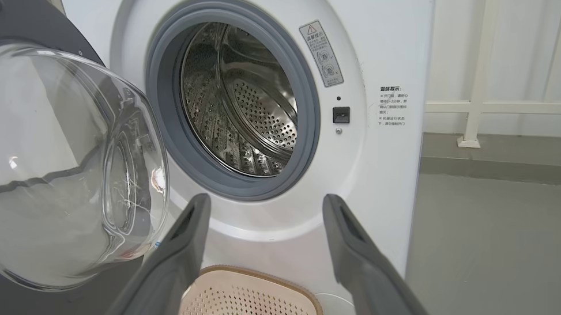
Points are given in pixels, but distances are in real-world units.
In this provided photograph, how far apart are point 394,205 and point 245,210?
284mm

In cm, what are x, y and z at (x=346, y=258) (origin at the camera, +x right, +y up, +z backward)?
(1.9, -3.0, -8.4)

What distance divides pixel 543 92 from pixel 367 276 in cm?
148.9

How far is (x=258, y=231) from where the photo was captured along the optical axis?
0.572 m

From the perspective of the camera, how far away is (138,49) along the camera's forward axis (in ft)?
1.697

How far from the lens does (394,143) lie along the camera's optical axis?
0.382m

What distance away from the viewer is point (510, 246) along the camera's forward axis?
2.634 feet

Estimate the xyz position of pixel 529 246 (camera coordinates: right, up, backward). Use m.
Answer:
(0.683, -0.244, -0.797)

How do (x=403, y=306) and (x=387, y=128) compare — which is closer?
(x=403, y=306)

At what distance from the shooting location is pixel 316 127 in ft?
1.441

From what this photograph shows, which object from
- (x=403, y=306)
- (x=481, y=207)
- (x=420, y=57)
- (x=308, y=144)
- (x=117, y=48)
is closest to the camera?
(x=403, y=306)

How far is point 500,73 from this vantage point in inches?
47.05

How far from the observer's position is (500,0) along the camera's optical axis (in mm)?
1116

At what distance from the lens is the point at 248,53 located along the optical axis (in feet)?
2.743

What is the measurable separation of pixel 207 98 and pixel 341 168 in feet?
1.782

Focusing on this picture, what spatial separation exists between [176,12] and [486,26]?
1.083 meters

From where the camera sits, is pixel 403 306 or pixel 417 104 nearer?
pixel 403 306

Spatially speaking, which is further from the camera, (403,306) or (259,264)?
(259,264)

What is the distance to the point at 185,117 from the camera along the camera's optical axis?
2.082 feet

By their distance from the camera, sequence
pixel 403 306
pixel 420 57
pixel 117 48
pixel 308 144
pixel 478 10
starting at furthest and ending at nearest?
pixel 478 10
pixel 117 48
pixel 308 144
pixel 420 57
pixel 403 306

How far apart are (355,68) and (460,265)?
67.0 centimetres

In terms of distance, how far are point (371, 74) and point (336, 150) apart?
0.398 feet

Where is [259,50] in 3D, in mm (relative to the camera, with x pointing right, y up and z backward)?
(-64, 297, -809)
